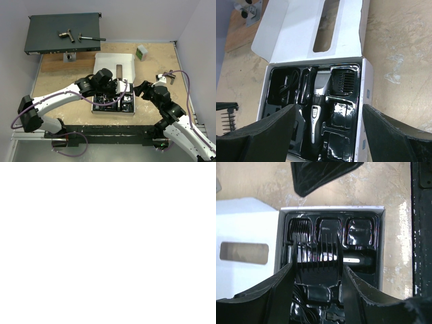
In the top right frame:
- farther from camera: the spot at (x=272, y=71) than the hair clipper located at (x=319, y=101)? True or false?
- true
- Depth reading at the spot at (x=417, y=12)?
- 275 millimetres
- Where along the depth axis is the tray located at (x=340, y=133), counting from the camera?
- 259 millimetres
